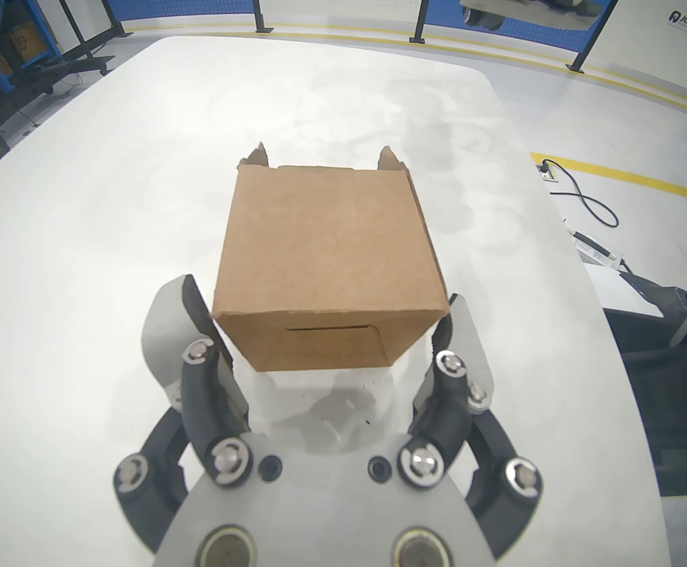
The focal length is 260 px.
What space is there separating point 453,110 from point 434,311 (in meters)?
0.37

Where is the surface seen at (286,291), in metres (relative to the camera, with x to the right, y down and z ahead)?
(-0.015, 0.001, 0.090)

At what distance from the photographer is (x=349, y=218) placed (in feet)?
0.36

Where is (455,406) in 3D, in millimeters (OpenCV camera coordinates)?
(37, 34, 72)

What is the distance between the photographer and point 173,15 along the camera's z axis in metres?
2.21

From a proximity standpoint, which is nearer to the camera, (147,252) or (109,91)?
(147,252)

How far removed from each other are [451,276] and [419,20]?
9.759 ft

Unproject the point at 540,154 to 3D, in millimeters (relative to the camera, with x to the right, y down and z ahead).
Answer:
(1150, -726, 1322)

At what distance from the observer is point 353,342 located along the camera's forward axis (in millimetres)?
113

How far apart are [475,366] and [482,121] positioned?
0.38 m

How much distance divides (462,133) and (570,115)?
218.3cm

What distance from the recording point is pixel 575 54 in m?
2.00

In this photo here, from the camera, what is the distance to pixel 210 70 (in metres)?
0.36

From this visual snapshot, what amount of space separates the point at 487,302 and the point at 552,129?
2.05 m

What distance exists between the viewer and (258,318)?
0.09 m

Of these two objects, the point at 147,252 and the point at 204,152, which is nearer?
the point at 147,252

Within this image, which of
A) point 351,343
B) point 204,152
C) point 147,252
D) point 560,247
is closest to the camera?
point 351,343

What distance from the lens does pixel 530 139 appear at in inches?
54.81

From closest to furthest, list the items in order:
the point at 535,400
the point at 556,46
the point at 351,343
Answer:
the point at 351,343
the point at 535,400
the point at 556,46

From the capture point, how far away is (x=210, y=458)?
0.189 feet

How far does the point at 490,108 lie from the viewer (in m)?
0.35

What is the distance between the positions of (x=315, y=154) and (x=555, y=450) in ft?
0.98

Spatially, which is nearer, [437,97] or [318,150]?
[318,150]
